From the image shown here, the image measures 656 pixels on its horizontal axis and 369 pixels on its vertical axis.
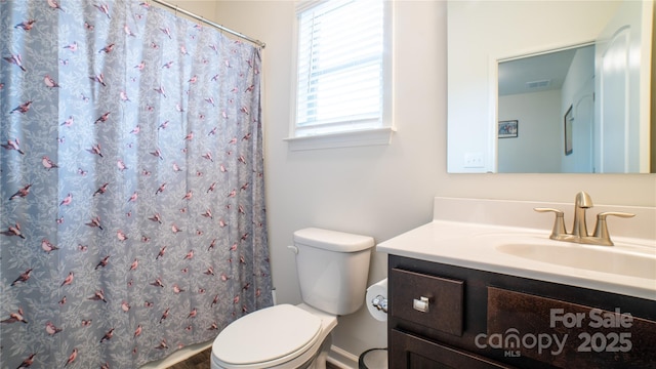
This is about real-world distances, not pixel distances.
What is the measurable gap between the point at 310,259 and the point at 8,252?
117 cm

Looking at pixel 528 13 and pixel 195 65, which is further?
pixel 195 65

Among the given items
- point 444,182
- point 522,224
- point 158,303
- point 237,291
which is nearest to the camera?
point 522,224

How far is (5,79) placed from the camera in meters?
1.04

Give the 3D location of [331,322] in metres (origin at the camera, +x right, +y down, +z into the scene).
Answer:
(0.02, 0.65, 1.34)

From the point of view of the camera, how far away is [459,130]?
1.18 metres

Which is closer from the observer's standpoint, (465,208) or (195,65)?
(465,208)

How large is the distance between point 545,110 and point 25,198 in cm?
200

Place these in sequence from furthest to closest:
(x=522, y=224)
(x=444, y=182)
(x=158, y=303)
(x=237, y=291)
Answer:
(x=237, y=291) → (x=158, y=303) → (x=444, y=182) → (x=522, y=224)

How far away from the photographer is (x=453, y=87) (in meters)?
1.19

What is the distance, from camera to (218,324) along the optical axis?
1.72m

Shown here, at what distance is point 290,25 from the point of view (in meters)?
1.77

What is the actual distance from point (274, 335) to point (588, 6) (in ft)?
5.38

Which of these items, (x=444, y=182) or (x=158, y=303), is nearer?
(x=444, y=182)

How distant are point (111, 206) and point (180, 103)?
0.62 meters

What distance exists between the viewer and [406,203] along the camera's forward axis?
1.32 meters

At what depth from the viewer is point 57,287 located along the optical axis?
1.16m

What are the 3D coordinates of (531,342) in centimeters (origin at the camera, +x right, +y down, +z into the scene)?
(45, 35, 62)

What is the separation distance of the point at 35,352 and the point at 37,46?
1212mm

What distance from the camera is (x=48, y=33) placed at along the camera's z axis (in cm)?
111

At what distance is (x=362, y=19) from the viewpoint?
148cm

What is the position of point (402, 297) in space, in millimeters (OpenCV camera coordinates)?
(208, 317, 788)

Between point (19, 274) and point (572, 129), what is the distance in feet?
6.96
